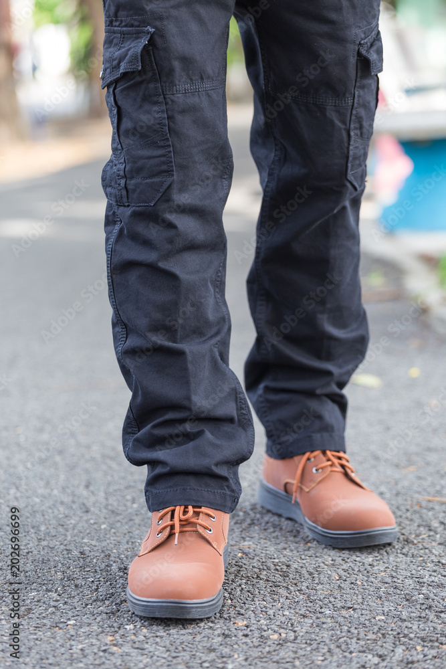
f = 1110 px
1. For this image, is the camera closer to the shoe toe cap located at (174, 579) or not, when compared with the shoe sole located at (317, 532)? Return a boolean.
true
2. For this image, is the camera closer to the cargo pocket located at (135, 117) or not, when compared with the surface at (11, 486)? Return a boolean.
true
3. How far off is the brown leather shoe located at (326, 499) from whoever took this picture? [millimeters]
1448
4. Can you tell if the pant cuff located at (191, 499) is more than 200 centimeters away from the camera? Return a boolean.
false
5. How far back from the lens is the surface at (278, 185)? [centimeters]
146.4
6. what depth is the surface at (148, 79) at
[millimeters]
1253
